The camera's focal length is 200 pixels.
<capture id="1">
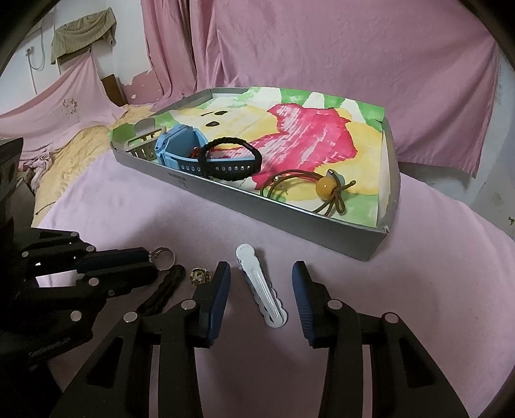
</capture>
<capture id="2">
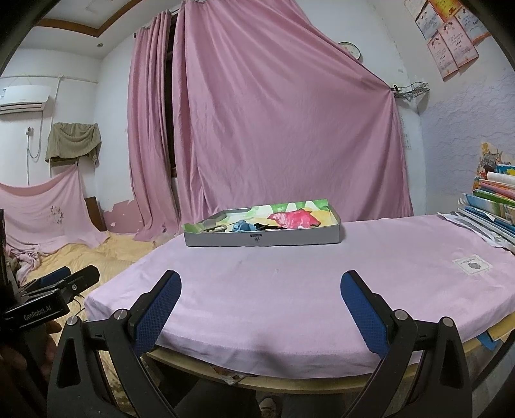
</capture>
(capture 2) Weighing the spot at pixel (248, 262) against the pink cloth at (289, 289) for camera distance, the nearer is the pink cloth at (289, 289).
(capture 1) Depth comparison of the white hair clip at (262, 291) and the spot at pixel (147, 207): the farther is the spot at pixel (147, 207).
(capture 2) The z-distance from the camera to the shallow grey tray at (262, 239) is 382 mm.
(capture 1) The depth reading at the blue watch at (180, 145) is 188 mm.
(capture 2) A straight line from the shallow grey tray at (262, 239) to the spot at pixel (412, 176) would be 1291 mm long.
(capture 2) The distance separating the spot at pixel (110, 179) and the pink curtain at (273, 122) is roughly 1972 mm.
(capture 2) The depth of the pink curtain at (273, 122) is 1143 mm.
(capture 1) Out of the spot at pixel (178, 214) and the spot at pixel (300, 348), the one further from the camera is the spot at pixel (178, 214).
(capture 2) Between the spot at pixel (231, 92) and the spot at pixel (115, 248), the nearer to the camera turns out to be the spot at pixel (231, 92).
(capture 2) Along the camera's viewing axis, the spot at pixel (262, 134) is 1168 mm out.
